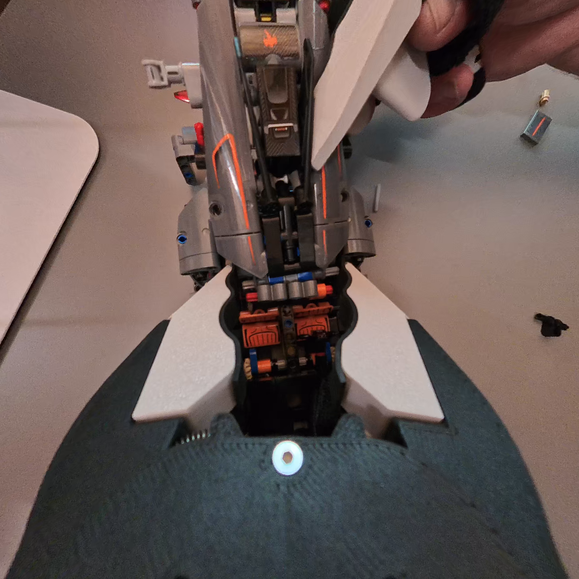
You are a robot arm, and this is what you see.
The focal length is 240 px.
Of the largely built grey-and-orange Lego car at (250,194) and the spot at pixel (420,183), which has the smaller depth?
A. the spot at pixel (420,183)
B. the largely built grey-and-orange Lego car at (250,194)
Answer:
B
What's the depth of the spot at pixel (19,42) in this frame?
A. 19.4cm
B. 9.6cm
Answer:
A
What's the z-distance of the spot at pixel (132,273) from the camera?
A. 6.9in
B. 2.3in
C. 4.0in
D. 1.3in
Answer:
A
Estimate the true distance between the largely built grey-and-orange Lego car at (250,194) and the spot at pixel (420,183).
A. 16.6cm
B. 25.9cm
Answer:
A
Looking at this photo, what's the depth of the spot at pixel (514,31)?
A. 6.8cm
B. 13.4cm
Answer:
B
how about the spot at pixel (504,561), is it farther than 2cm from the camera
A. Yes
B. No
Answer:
A
